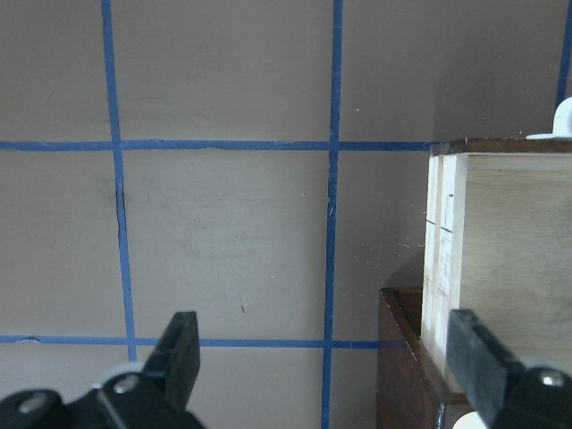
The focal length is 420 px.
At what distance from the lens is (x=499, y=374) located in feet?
0.349

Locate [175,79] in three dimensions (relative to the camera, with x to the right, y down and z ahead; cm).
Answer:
(-12.4, -14.2, 44.3)

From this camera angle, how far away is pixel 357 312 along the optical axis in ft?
1.614

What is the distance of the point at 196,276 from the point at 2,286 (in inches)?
9.14

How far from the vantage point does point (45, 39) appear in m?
0.437

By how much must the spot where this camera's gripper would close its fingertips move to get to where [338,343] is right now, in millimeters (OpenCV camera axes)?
(43, 117, 342)

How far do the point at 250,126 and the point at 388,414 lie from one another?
0.343 m

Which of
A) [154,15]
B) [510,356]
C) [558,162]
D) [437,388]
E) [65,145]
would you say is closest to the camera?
[510,356]

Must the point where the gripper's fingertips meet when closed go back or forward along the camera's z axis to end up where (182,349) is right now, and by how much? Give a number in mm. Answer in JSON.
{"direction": "back", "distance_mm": 35}

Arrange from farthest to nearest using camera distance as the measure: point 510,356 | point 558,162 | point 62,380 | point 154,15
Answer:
1. point 62,380
2. point 154,15
3. point 558,162
4. point 510,356

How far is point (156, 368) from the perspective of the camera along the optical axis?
0.109 metres

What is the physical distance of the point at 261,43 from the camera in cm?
43.4

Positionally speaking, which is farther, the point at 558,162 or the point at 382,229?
the point at 382,229

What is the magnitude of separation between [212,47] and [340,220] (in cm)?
23.0

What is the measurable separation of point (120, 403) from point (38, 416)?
16 millimetres

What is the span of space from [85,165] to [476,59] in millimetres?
436

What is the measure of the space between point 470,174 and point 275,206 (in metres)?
0.209

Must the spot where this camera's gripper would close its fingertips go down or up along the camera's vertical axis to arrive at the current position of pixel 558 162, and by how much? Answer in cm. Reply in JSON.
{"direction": "up", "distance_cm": 8.0}

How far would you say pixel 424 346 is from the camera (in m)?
0.361

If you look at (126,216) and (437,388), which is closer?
(437,388)

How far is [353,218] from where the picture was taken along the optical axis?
0.470 meters

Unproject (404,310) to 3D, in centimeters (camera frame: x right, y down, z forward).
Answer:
(11.5, 10.0, 43.1)

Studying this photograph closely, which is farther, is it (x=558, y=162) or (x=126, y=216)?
(x=126, y=216)

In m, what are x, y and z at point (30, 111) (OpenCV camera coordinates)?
(-0.284, -0.111, 0.452)

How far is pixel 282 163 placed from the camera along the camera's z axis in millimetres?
459

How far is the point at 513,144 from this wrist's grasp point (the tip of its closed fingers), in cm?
19.2

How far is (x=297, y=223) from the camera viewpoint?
47.2cm
